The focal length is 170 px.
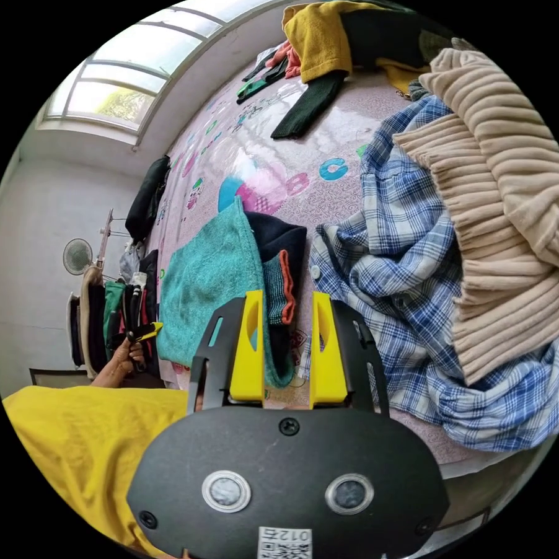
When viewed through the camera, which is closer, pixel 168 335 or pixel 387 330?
pixel 387 330

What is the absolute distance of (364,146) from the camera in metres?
0.163

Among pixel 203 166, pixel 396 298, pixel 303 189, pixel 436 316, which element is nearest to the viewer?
pixel 436 316

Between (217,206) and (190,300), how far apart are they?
0.198 m

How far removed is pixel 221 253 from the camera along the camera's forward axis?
0.267 metres

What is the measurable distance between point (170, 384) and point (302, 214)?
582 millimetres

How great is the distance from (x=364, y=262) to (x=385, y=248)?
21mm

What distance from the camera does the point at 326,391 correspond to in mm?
57

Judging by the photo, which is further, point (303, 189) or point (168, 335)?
point (168, 335)

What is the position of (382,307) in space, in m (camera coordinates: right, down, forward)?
(0.085, 0.022, 0.128)

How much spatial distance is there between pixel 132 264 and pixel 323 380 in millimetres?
1236

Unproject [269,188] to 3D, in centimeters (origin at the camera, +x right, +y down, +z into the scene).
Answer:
(-1.6, -14.0, 25.0)

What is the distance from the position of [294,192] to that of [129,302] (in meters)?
0.672

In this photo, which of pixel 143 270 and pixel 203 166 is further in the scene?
pixel 143 270

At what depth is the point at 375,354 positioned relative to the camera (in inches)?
2.79

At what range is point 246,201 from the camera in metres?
0.278

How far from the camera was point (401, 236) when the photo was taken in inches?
4.12

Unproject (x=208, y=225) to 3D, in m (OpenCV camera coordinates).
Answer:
(-0.131, -0.101, 0.299)

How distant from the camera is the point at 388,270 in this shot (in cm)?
10.6

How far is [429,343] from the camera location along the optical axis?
0.088 meters

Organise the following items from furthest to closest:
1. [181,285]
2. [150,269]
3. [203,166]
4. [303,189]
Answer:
1. [150,269]
2. [203,166]
3. [181,285]
4. [303,189]

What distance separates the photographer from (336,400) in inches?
2.15

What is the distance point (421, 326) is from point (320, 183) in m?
0.187
